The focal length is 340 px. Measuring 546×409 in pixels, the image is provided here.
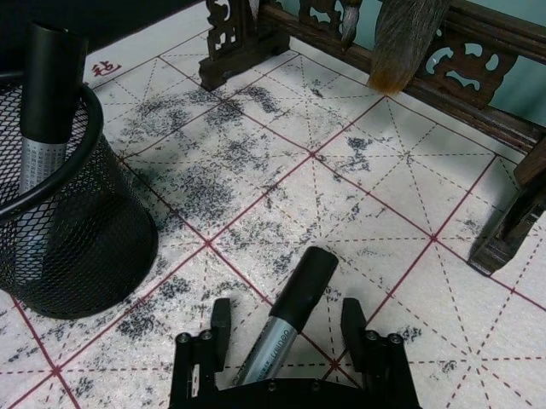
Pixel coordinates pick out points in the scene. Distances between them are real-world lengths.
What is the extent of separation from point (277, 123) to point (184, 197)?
0.096 m

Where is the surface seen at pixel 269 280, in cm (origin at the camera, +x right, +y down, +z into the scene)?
(-0.1, 4.4, 19.4)

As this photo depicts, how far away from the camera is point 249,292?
0.623 feet

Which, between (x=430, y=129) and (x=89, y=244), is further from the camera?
(x=430, y=129)

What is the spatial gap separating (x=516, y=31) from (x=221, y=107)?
0.201 metres

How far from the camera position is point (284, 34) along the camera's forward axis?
314 mm

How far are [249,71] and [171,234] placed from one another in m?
0.178

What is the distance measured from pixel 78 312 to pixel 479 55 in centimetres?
25.5

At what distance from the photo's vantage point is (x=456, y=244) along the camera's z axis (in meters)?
0.205

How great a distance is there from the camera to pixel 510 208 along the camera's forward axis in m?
0.194

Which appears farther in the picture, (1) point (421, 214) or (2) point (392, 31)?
(1) point (421, 214)

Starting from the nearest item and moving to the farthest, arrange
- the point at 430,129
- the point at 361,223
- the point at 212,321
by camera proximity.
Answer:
the point at 212,321 → the point at 361,223 → the point at 430,129

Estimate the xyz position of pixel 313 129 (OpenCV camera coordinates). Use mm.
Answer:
(33, -59, 264)

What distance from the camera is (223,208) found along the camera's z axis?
22.3cm

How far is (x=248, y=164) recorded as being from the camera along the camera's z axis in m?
0.245

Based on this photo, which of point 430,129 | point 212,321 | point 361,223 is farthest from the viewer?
point 430,129

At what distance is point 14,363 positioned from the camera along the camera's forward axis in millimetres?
169

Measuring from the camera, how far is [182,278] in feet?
0.640

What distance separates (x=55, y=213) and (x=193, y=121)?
161 millimetres

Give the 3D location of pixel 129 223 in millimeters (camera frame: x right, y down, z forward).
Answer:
(-74, 10, 176)

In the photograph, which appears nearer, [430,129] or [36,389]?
[36,389]

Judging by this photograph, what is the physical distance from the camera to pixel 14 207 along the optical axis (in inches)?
4.27

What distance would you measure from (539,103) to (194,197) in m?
0.270
